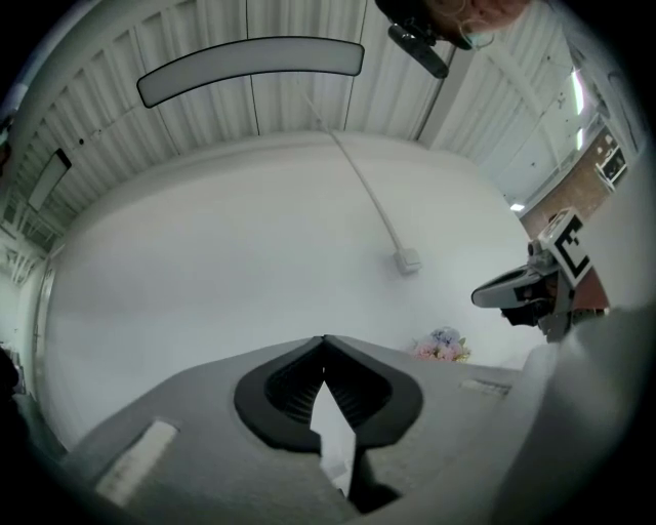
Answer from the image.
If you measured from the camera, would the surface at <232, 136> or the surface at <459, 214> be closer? surface at <459, 214>
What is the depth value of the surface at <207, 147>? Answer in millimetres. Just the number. 993
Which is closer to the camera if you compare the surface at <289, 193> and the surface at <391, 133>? surface at <289, 193>
